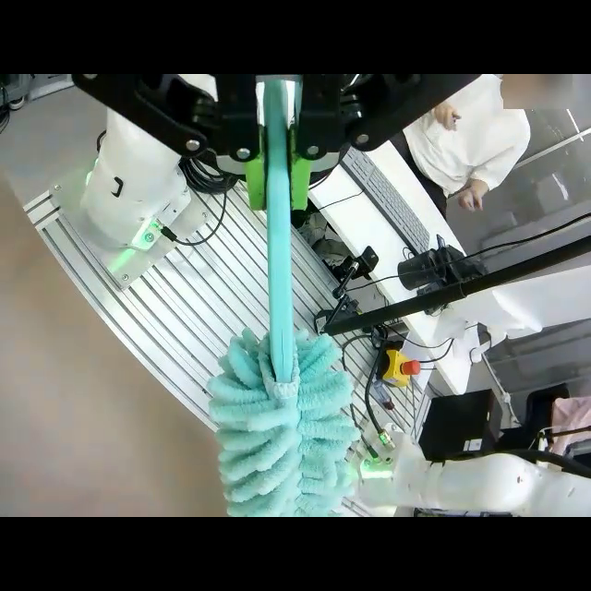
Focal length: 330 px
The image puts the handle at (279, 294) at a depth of 126 mm.
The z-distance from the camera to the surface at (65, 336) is 310 mm.
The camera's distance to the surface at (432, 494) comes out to 534 mm.
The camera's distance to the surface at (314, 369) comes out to 138 mm.
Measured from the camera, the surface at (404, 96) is 82 mm away.
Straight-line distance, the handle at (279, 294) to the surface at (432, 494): 639 mm.
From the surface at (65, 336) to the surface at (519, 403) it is 4782 mm.
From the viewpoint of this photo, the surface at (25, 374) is 265 mm away.
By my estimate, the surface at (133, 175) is 362 mm from the camera.
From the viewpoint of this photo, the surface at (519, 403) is 3533 mm away.
